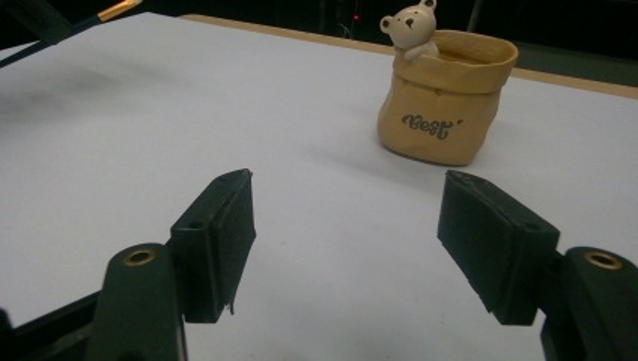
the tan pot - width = 73 millimeters
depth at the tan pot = 215 millimeters
